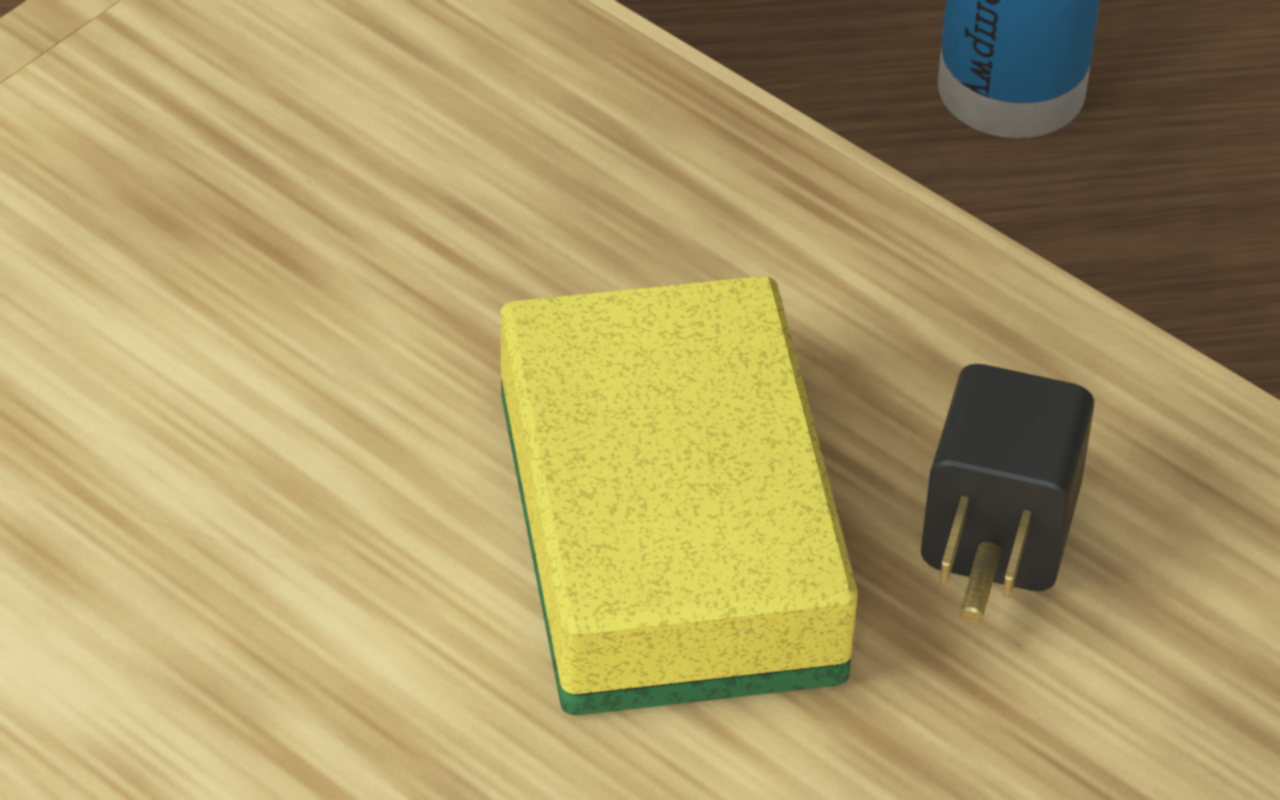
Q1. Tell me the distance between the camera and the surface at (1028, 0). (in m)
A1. around 1.23 m

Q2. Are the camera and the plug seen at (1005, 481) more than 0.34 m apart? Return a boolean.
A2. true

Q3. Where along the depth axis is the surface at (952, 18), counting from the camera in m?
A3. around 1.26 m

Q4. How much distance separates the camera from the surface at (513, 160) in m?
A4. around 0.90 m

